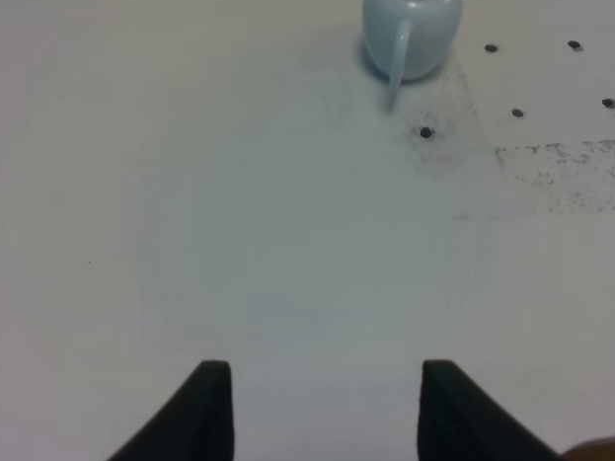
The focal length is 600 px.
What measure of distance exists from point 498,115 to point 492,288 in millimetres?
143

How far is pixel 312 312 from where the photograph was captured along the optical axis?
0.334m

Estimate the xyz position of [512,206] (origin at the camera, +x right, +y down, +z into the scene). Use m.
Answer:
(0.128, -0.015, 0.377)

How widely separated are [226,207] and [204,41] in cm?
17.3

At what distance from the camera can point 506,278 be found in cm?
34.7

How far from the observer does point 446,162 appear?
399mm

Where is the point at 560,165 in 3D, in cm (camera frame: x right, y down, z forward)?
(16.6, -4.3, 39.8)

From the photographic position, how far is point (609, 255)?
357 millimetres

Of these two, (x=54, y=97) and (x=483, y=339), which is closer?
(x=483, y=339)

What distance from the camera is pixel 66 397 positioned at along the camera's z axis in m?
0.307

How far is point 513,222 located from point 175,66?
0.274 m

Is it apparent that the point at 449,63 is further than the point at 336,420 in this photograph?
Yes

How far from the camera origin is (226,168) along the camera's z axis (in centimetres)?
39.8

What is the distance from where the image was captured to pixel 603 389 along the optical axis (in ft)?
1.014

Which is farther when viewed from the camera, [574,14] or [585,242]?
[574,14]

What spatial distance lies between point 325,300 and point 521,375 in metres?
0.110

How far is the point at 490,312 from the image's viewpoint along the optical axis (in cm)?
33.4

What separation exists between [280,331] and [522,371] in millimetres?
128

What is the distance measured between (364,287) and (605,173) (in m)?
0.183

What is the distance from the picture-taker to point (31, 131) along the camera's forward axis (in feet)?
1.381

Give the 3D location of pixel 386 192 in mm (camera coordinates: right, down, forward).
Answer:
(51, -25, 384)
